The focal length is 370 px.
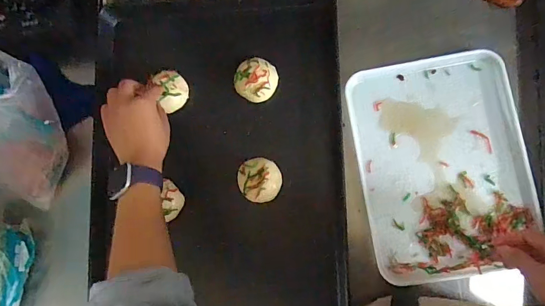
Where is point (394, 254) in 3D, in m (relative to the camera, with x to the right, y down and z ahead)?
(0.180, 0.150, 0.549)

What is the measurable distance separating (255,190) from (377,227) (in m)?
0.189

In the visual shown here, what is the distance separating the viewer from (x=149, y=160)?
1.603 feet

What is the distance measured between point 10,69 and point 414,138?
0.550m

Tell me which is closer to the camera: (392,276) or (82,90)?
(392,276)

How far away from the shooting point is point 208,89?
605mm

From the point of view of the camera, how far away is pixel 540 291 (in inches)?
16.75

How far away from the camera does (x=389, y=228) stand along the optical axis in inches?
21.83

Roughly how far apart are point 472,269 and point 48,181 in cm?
64.4

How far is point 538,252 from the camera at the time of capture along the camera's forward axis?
43.0cm

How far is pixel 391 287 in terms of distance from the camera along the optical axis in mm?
536

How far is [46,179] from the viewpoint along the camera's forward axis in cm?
57.2

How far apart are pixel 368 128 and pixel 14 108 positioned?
1.572 ft

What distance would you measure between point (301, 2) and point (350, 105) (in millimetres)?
181

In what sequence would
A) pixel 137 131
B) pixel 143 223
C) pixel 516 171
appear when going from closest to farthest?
pixel 143 223 < pixel 137 131 < pixel 516 171

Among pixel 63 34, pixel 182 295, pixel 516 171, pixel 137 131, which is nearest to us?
pixel 182 295

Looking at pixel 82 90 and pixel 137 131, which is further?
pixel 82 90

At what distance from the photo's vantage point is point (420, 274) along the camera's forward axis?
1.773ft

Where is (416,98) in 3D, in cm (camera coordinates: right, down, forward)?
(22.4, -8.4, 57.7)

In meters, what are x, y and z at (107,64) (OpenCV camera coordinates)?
(-0.281, -0.151, 0.634)

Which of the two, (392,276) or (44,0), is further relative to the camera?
(44,0)

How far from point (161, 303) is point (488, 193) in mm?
476

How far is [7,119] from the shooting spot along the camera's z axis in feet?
1.460
